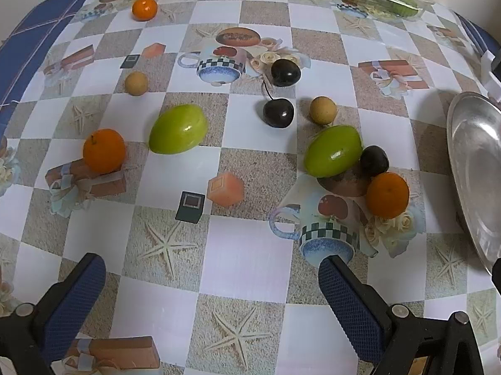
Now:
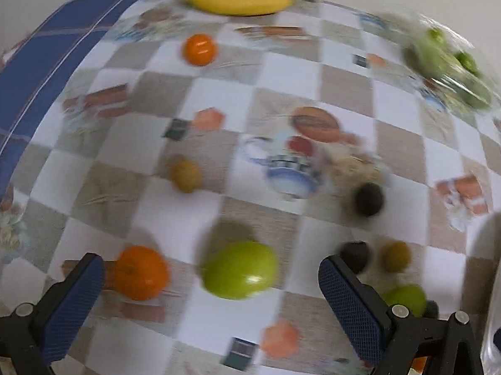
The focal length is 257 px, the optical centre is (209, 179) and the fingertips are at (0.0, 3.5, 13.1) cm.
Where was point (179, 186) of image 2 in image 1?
[132, 94]
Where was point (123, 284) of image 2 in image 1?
[89, 155]
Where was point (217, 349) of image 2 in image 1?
[171, 206]
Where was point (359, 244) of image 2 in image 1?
[277, 99]
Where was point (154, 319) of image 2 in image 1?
[117, 192]
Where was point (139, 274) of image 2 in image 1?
[99, 142]
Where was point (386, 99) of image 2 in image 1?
[301, 14]
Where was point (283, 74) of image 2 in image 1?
[211, 12]
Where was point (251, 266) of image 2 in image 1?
[182, 120]
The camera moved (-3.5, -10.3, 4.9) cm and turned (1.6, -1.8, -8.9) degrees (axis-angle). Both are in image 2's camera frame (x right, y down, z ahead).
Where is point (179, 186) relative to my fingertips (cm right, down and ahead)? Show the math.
Same point in image 1: (132, 94)
Lens distortion: too large to triangulate
Depth ≈ 20.0 cm
Right of the camera = (x - centre x) · depth / focal length = (179 - 209) · 20.0 / 257 = -2.3 cm
Down from the camera = (y - centre y) · depth / focal length = (186 - 179) · 20.0 / 257 = 0.5 cm
From the fingertips = (right, down, depth) - fingertips = (-2.3, 0.5, 20.0) - (0.0, 3.5, 13.1) = (-2.3, -3.0, 6.9) cm
Between the fingers? no
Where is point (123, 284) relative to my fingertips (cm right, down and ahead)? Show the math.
Same point in image 1: (89, 155)
Lens distortion: too large to triangulate
Depth ≈ 15.9 cm
Right of the camera ≈ -5.9 cm
Down from the camera ≈ 7.2 cm
From the fingertips = (right, down, depth) - fingertips = (-5.9, 7.2, 15.9) - (0.0, 3.5, 13.1) = (-5.9, 3.7, 2.8) cm
Between the fingers? no
